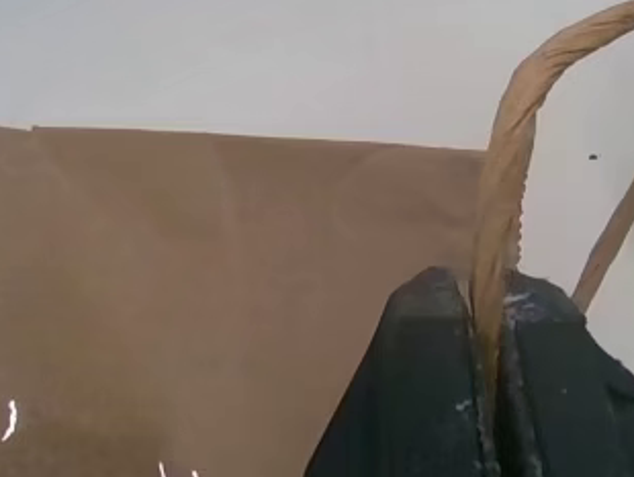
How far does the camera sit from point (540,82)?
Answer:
roughly 8.1 cm
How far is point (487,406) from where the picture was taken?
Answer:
roughly 6.9 cm
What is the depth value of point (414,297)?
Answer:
roughly 8.0 cm
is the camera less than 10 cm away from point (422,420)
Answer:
yes
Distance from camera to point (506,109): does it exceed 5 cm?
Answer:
yes
